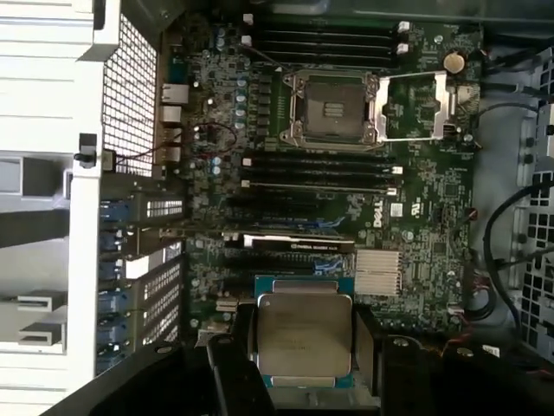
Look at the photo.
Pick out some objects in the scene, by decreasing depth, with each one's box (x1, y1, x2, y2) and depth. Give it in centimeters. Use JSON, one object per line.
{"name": "black cable", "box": [481, 82, 551, 101], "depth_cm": 35.1}
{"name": "black cable", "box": [485, 55, 554, 75], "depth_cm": 34.7}
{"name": "black cable", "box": [484, 30, 544, 49], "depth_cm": 34.7}
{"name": "black cable", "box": [464, 287, 497, 322], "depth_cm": 34.3}
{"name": "black cable", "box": [448, 210, 477, 263], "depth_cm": 34.2}
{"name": "silver heatsink", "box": [355, 250, 402, 296], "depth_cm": 33.8}
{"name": "metal CPU socket", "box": [304, 82, 365, 138], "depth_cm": 33.6}
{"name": "green computer motherboard", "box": [175, 16, 482, 340], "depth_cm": 33.5}
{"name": "black cable", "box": [498, 246, 554, 270], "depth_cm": 31.0}

